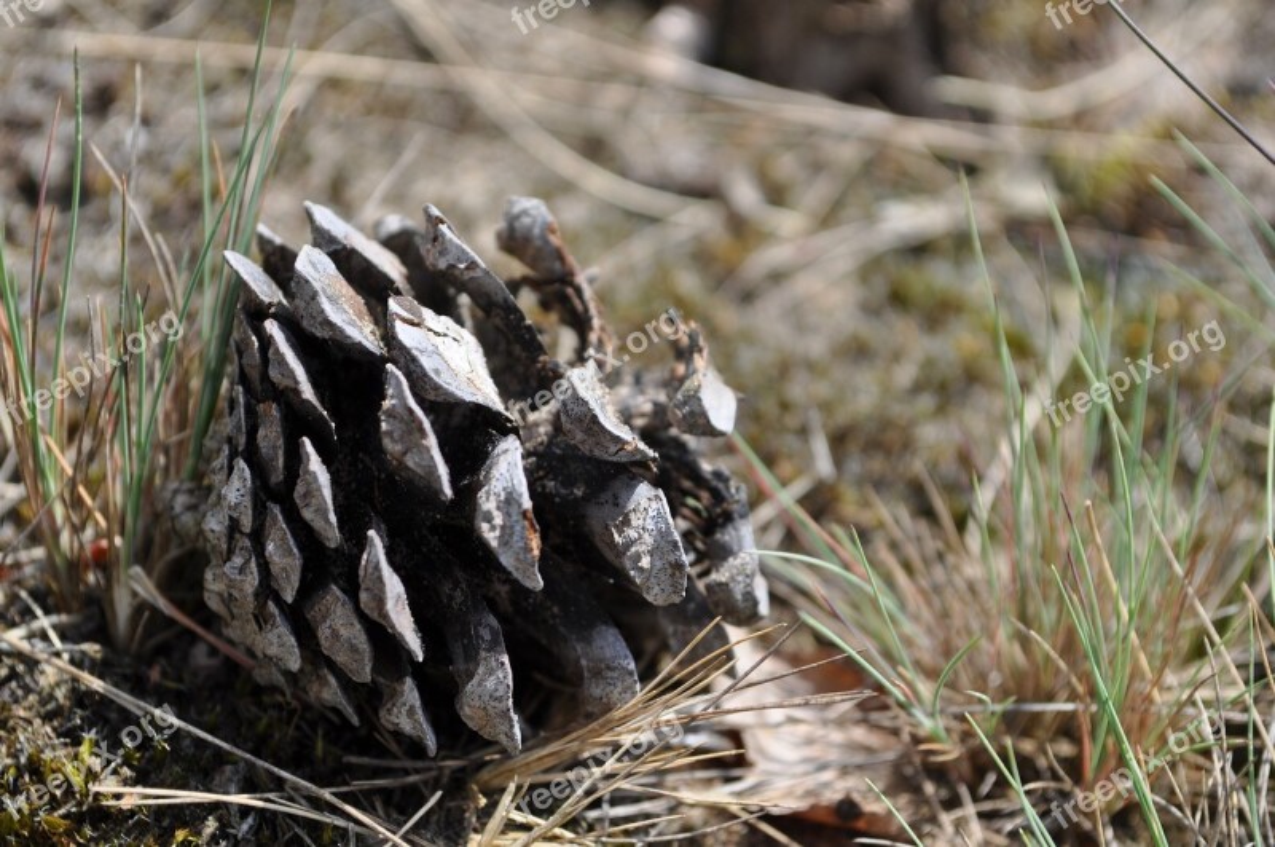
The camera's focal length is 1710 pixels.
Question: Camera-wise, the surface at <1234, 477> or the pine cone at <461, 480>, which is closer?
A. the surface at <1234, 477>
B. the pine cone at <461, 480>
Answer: B

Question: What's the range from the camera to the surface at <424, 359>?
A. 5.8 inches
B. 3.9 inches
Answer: A

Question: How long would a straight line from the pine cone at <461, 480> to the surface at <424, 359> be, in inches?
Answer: 0.4 inches.

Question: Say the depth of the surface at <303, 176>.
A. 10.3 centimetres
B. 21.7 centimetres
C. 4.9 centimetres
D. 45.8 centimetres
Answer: B

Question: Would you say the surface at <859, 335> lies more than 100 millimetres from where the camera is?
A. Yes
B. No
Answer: A

